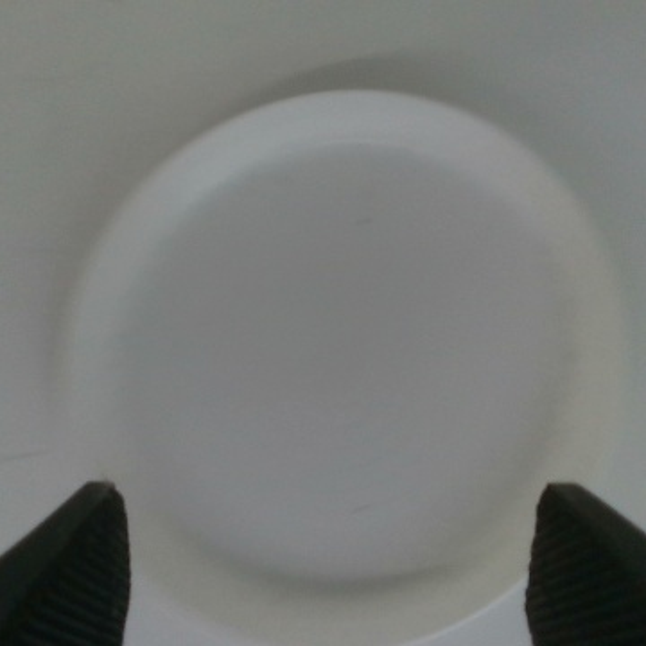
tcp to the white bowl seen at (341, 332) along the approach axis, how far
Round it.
about 7 inches
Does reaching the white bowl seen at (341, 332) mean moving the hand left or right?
right
